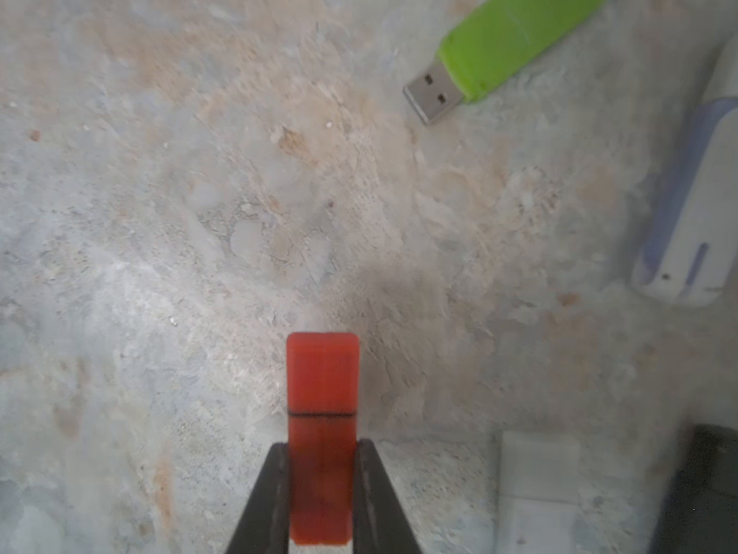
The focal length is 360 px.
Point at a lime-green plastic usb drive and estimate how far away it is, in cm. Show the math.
Location: (528, 13)
Endpoints: (486, 1), (532, 58)
Apparent size = √((532 − 486)² + (58 − 1)²) = 73 px
Actual size ≈ 1.9 cm
Distance from the camera = focal length × actual size / apparent size = 360 × 1.9 / 73 = 9.4 cm
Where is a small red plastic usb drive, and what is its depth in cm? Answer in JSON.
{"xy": [322, 383], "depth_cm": 8.3}
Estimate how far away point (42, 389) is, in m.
0.134
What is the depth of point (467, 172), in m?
0.108
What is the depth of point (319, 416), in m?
0.084
